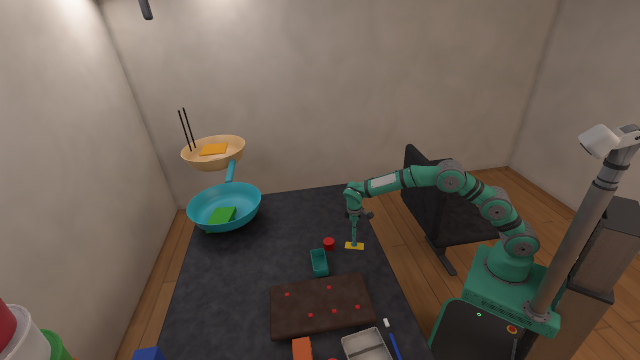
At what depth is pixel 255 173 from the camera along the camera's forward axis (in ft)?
10.128

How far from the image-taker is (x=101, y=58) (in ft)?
6.971

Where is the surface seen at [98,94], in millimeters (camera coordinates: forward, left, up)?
(2034, 1544, 596)

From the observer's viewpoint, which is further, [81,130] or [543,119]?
[543,119]

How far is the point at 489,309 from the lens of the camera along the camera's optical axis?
3.833 ft

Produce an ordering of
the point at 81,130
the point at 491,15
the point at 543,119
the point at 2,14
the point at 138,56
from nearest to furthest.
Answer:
the point at 2,14, the point at 81,130, the point at 138,56, the point at 491,15, the point at 543,119

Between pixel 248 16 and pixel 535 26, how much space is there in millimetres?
2645

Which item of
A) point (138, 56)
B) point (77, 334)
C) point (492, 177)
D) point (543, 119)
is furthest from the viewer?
point (492, 177)

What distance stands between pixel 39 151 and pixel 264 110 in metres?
1.644

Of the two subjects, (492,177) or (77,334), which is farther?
(492,177)

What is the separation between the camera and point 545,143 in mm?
3020

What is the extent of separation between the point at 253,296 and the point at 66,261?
1084 millimetres

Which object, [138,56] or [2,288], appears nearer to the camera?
[2,288]

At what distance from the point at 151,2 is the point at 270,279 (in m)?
2.242

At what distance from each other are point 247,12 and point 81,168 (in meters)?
1.639

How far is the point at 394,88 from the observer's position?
2.849 metres

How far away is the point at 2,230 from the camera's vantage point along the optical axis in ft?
4.085

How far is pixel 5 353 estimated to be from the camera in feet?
2.015

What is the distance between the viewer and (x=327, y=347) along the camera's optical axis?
1123mm

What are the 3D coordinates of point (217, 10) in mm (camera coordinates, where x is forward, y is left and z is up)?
(2298, 807, 1335)

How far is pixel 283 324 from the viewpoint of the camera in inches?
46.59

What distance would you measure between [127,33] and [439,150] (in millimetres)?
3142

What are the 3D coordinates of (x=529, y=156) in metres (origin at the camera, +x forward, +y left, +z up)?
(3.239, -2.325, 0.261)
